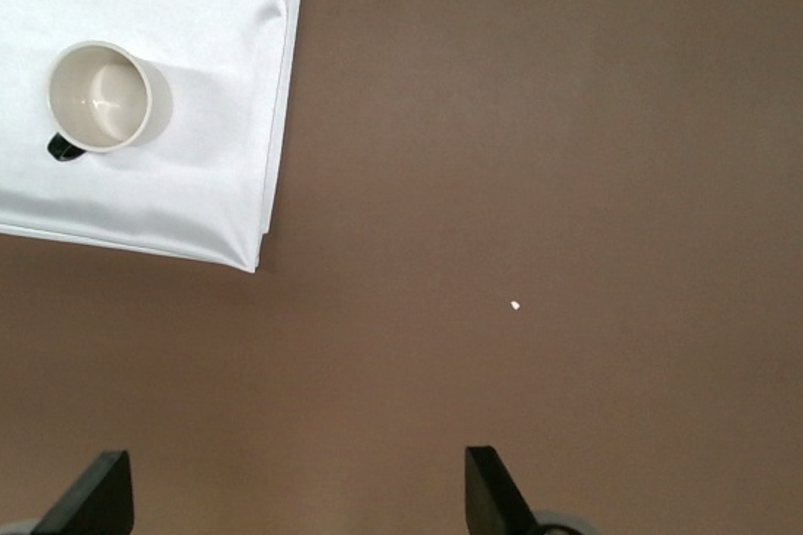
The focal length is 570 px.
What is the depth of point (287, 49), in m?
0.555
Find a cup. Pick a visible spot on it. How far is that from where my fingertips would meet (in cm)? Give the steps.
Where the fingertips would meet: pixel (300, 456), depth: about 16.4 cm
Cup: pixel (107, 94), depth: about 57.0 cm
Ahead = object depth - fingertip depth = 57.0 - 16.4 = 40.6 cm
Right of the fingertips: about -22.2 cm
Down from the fingertips: about -21.7 cm
Straight-line distance = sqrt(ahead^2 + right^2 + down^2) = sqrt(40.6^2 + (-22.2)^2 + (-21.7)^2) = 51.1 cm
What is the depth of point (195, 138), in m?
0.575
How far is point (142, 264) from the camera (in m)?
0.608
